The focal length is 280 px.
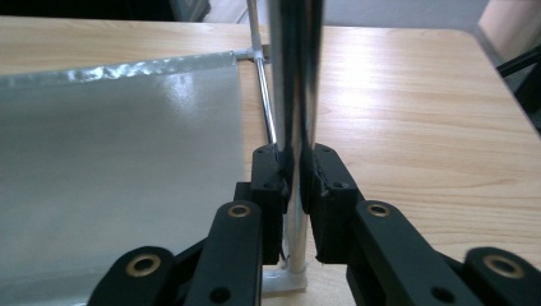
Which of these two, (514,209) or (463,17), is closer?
(514,209)

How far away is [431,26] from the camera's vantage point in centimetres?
181.5

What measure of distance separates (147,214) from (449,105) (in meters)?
0.275

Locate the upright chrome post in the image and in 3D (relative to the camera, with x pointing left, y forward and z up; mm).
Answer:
(295,63), at (-5, 59, 19)

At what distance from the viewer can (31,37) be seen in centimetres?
40.9

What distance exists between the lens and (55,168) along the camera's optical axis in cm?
22.8

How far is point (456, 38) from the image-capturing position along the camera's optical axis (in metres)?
0.342

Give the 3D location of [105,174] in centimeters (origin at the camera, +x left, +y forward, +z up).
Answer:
(13.2, 22.1, -1.7)

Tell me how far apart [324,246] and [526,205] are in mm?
188

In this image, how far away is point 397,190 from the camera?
0.643ft

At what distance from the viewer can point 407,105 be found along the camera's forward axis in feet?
0.851

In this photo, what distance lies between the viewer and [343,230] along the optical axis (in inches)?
2.99

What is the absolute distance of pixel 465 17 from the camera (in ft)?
6.188

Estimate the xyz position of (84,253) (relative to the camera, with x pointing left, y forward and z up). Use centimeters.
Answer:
(11.9, 17.7, -6.4)

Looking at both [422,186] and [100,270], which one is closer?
[100,270]

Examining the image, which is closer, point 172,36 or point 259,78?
point 259,78

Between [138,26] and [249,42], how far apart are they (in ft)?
0.621
